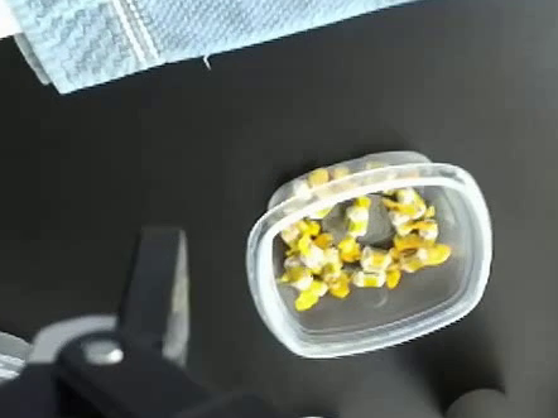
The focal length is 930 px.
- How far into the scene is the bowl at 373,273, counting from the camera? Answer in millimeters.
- Seen from the camera, the bowl at 373,273 lies at a depth of 750 mm.
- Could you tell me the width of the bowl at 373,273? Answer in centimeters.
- Measured across, the bowl at 373,273 comes to 18.9 cm.
